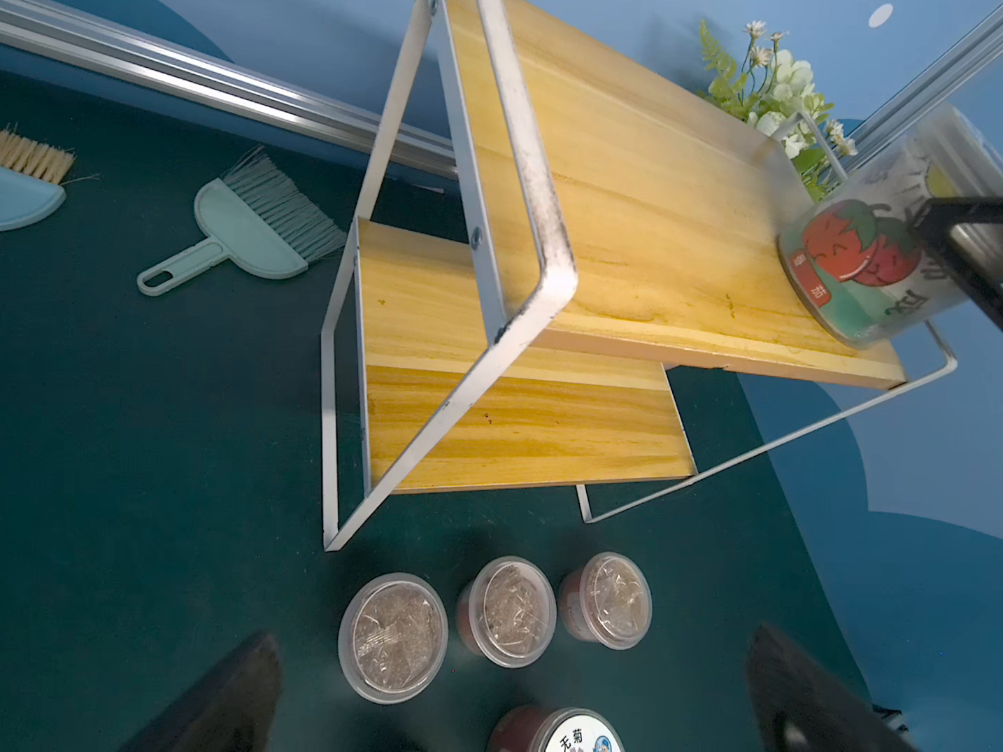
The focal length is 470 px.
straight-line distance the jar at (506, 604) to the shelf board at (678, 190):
31.8cm
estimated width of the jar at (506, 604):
7.8cm
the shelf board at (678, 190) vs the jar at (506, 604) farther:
the jar
